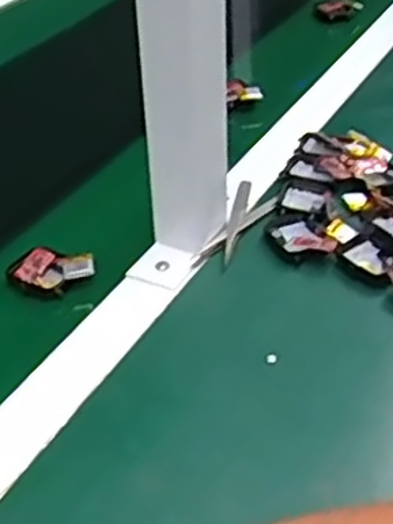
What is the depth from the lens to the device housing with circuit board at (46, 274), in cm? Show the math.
Edges: (10, 265), (90, 277)
True span across the view ≈ 5.6 cm
Span in the image = √((90 − 10)² + (277 − 265)²) = 81 px
Focal length ≈ 810 px
Depth = focal length × true span / span in the image = 810 × 5.6 / 81 = 56.0 cm
